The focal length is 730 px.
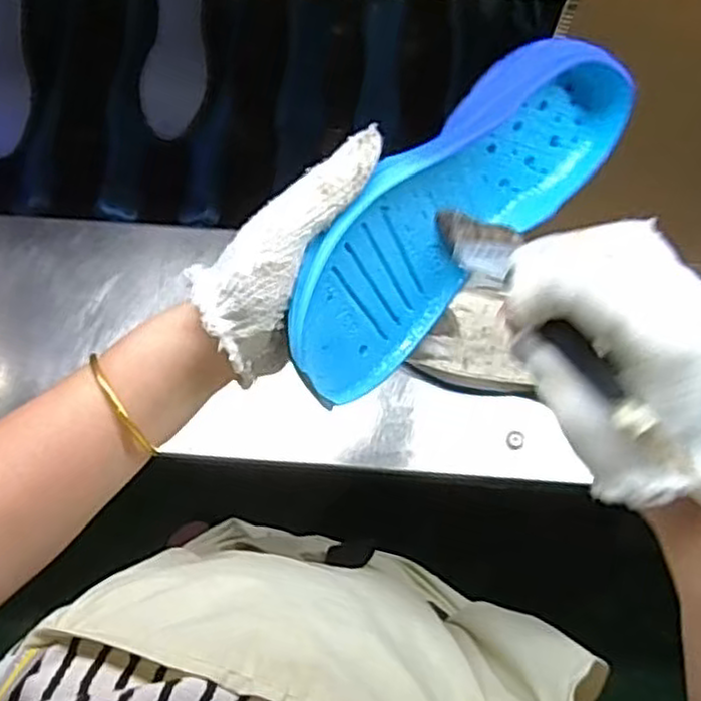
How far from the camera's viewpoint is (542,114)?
0.399 m

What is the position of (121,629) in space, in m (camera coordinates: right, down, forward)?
(-0.086, 0.105, 0.263)

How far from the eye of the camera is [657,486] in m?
0.292

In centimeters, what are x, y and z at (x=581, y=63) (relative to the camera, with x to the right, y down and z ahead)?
(11.6, -14.5, 38.8)

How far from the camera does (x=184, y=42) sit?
83.2 centimetres

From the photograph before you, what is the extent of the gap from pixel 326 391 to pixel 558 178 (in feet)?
0.586

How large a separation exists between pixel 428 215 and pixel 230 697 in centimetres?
25.0

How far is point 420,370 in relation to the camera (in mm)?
715

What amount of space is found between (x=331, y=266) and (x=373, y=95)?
1.950 feet

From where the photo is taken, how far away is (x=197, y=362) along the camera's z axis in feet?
1.153

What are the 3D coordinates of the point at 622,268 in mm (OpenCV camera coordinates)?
(110, -33, 309)

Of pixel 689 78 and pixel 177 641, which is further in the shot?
pixel 689 78

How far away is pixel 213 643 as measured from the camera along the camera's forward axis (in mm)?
259

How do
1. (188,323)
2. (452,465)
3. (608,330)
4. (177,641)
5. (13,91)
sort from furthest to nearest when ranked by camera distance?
(452,465) → (13,91) → (188,323) → (608,330) → (177,641)

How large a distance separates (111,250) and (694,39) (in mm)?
551

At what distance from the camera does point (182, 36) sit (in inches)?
32.69

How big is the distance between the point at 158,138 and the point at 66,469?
59.8 centimetres

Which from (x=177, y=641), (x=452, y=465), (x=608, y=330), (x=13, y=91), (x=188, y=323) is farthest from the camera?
(x=452, y=465)

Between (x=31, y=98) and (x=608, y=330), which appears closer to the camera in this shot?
(x=608, y=330)

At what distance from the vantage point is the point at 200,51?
838mm

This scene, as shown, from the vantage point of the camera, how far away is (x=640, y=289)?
30.1cm

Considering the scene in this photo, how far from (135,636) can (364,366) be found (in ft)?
0.590

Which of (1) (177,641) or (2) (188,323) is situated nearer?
(1) (177,641)
